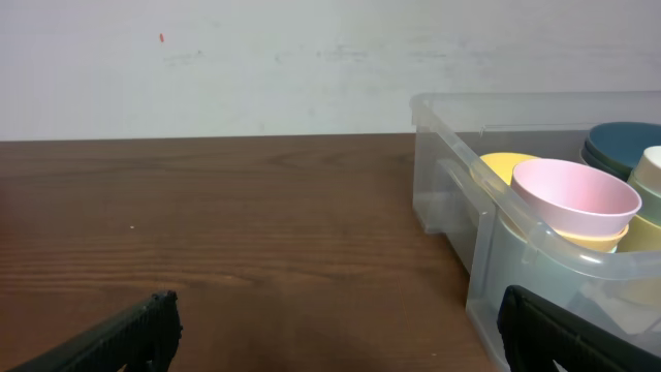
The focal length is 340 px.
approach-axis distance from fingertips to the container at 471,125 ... 32.2 cm
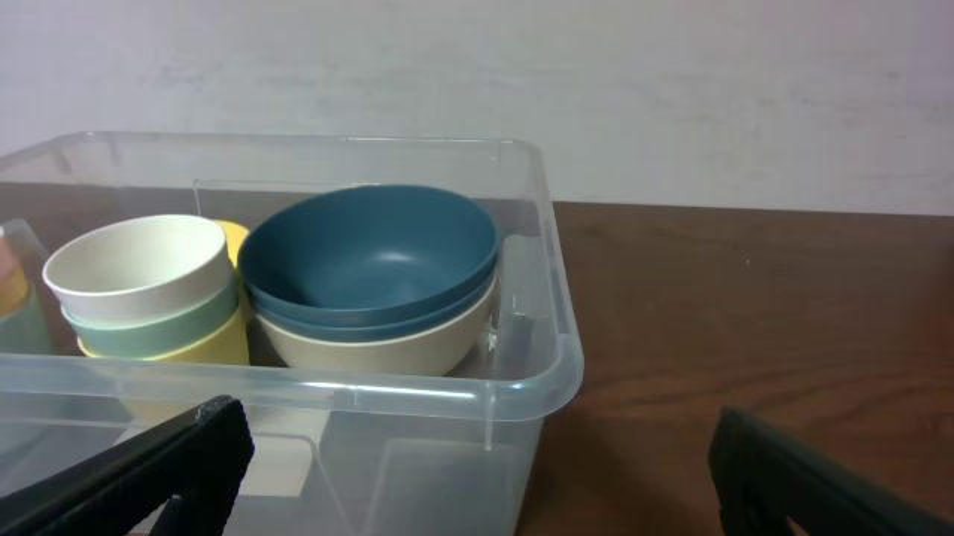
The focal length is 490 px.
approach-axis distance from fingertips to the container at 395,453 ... 6.4 cm
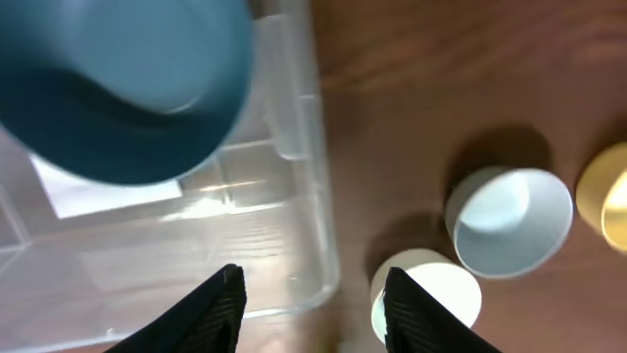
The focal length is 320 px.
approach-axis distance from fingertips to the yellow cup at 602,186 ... 21.2 cm
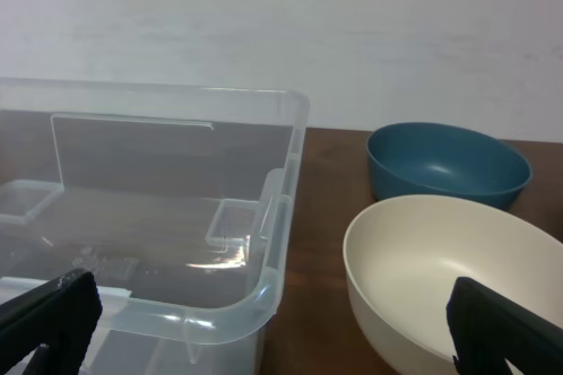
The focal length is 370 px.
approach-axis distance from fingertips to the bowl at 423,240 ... 19.9 cm
